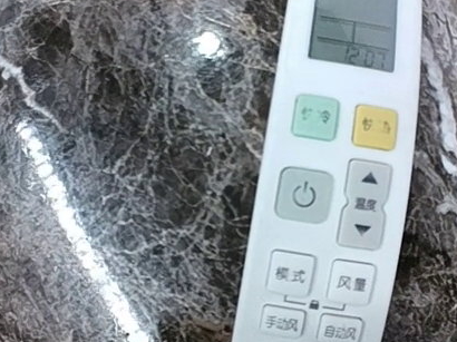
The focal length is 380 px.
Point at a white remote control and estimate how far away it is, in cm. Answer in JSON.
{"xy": [337, 162], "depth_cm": 8.5}
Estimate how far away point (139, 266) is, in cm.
10.7
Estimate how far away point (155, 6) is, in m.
0.113
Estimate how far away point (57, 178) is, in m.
0.112
